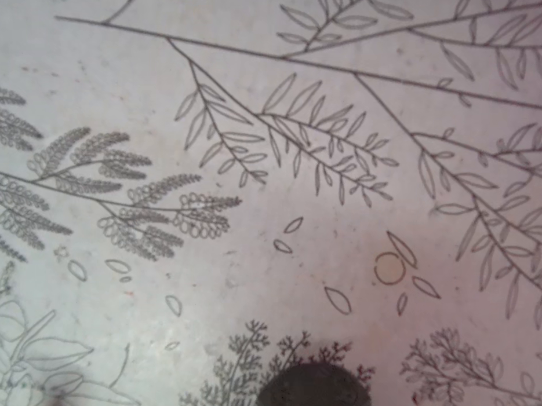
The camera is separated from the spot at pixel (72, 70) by 10 centimetres.
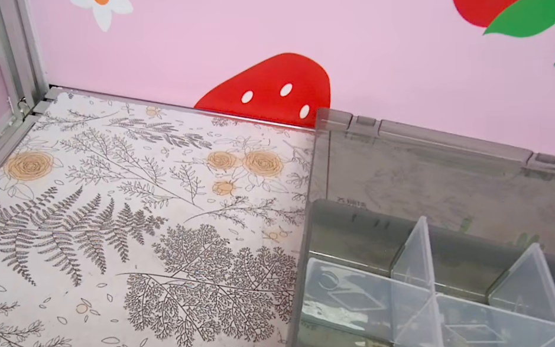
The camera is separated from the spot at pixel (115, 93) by 48 centimetres.
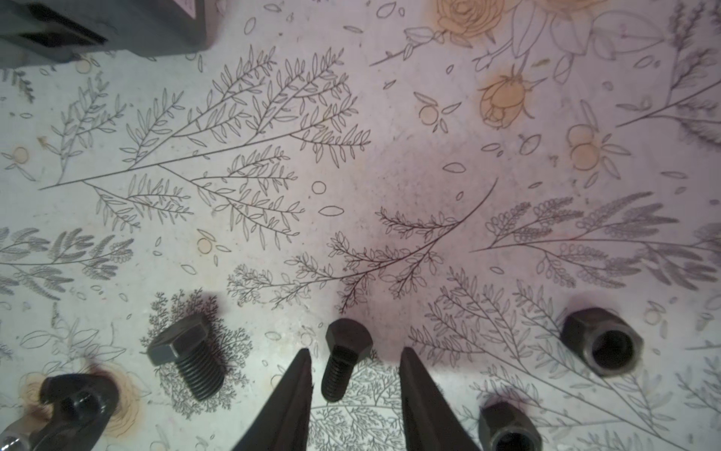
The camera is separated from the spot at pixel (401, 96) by 11 centimetres.
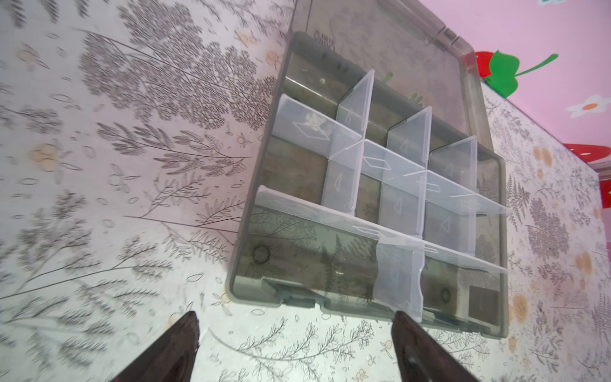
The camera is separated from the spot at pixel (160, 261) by 16 centimetres.
